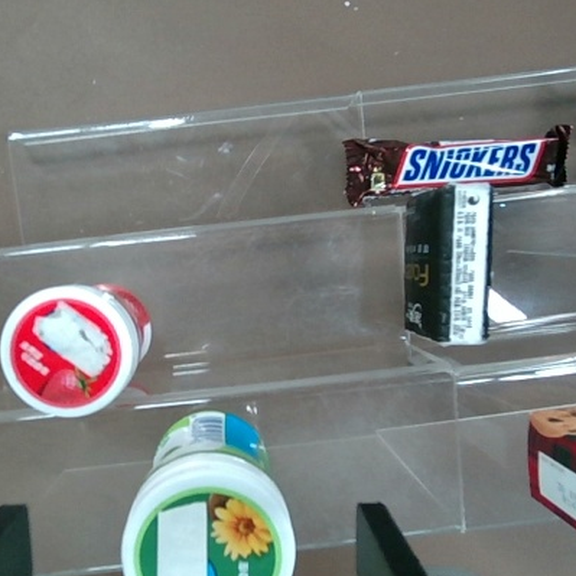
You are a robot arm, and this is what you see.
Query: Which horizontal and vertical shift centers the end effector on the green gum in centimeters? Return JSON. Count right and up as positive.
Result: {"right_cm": 0.3, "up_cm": -1.8}
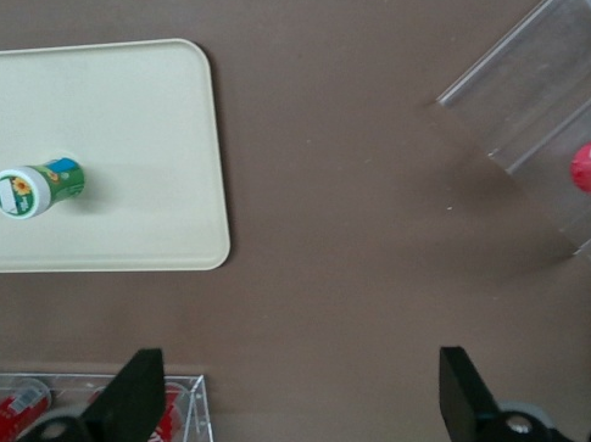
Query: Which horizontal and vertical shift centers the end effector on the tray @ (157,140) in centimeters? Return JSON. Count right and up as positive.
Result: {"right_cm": -19.4, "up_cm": 6.0}
